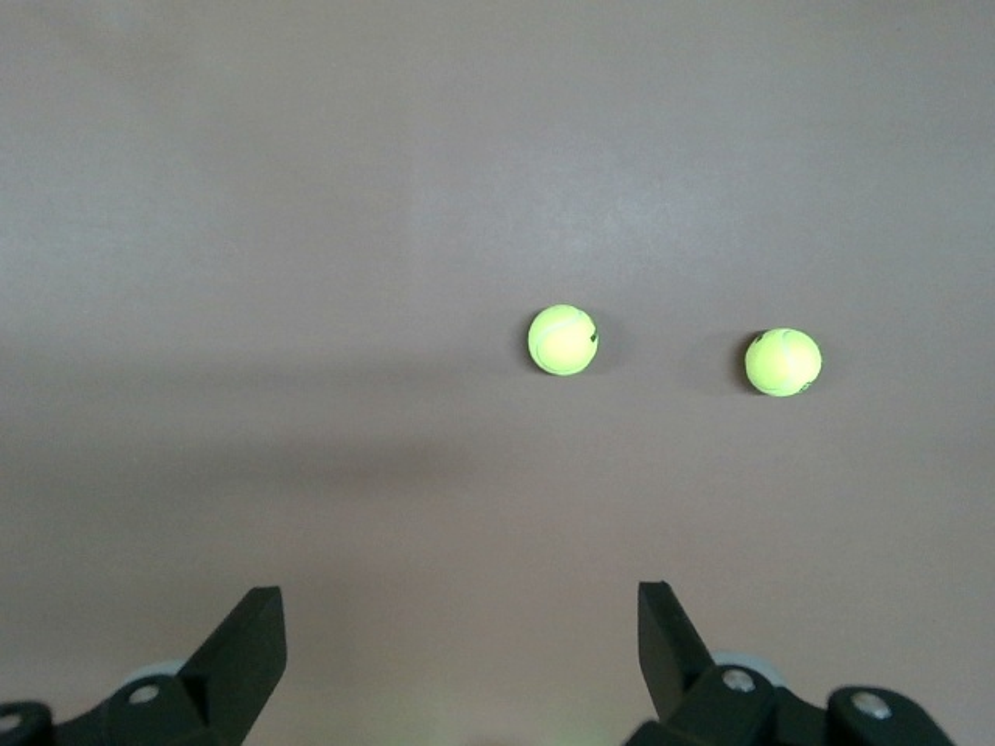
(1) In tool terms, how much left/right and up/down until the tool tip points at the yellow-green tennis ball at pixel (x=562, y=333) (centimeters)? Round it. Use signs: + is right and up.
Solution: 7, 5
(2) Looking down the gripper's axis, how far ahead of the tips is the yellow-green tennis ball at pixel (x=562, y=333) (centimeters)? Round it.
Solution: 40
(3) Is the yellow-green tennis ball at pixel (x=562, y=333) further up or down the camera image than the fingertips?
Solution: up
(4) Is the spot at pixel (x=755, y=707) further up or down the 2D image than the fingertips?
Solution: down
